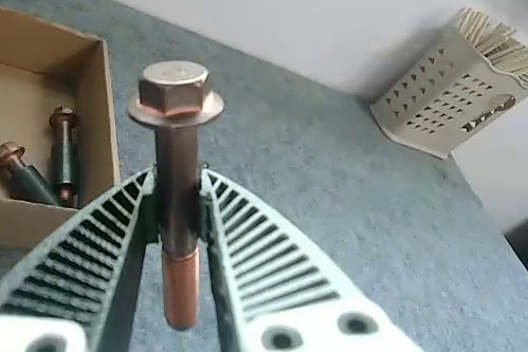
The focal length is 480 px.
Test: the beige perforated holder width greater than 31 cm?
No
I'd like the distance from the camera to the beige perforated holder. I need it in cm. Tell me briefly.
59.6 cm from the camera.
